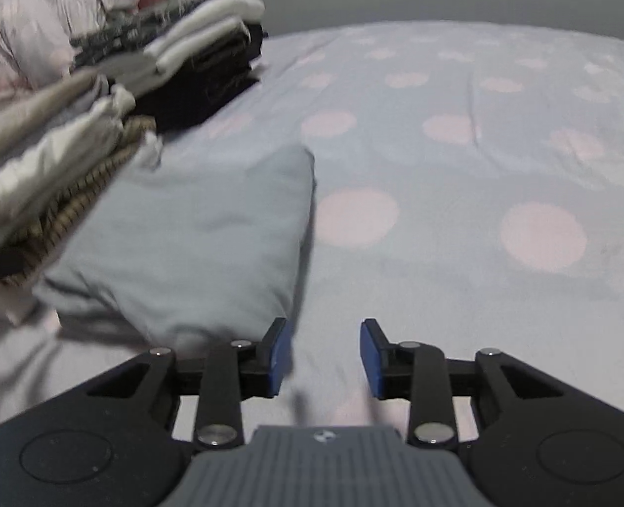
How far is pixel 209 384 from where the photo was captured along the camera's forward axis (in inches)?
2.98

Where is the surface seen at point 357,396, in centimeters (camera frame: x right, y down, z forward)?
(2.3, 7.5, 18.1)

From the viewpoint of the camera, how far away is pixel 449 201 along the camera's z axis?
0.28 m

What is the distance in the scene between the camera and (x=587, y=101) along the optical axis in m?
0.38

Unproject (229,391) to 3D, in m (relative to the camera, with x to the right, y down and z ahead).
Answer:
(-0.017, 0.029, 0.073)

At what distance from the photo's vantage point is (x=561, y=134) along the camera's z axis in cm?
32.9

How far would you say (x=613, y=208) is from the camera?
23.2 centimetres

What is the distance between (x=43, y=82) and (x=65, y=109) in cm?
90.2

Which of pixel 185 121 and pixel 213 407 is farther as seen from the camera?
pixel 185 121

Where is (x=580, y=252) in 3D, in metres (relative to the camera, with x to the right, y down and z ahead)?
(0.192, 0.002, 0.212)

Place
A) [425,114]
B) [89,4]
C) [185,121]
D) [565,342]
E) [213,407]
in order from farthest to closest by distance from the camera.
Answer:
[89,4]
[185,121]
[425,114]
[565,342]
[213,407]

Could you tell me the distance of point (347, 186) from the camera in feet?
1.07

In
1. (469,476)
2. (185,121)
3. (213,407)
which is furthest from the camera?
(185,121)

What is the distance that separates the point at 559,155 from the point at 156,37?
1.732 feet

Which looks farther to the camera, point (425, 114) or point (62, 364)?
point (425, 114)

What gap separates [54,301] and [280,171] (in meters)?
0.21

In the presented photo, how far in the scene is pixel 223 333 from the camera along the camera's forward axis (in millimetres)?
194

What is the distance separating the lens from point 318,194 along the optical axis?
0.33 m

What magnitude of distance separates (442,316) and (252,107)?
448 mm

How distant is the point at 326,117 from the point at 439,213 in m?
0.24

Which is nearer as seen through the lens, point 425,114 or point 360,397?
point 360,397

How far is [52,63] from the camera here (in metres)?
0.83

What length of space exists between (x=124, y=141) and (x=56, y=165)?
12.0 centimetres
